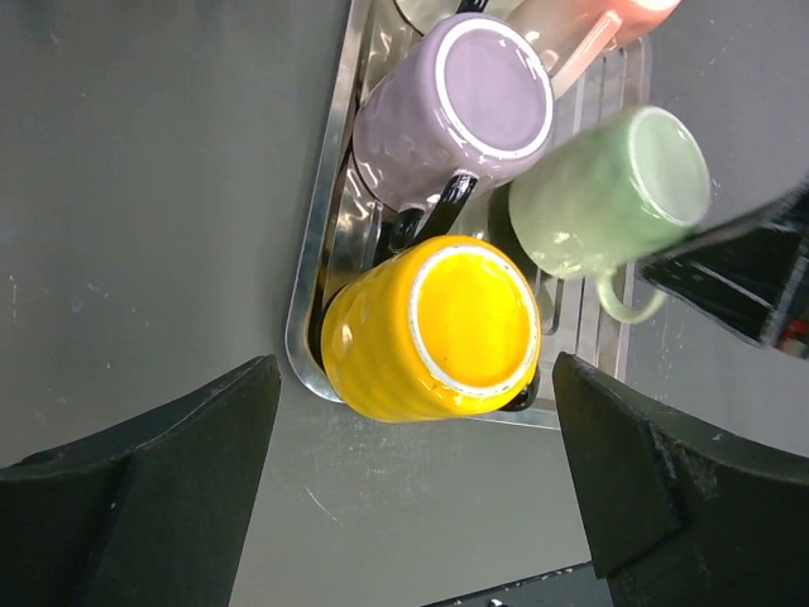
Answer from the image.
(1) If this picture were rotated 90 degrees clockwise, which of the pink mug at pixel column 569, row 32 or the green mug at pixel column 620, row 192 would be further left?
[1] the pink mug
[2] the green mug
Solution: [2]
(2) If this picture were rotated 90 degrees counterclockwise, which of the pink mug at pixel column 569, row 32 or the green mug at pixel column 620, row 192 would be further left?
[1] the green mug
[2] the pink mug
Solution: [2]
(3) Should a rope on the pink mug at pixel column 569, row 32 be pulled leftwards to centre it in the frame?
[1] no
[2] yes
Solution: [2]
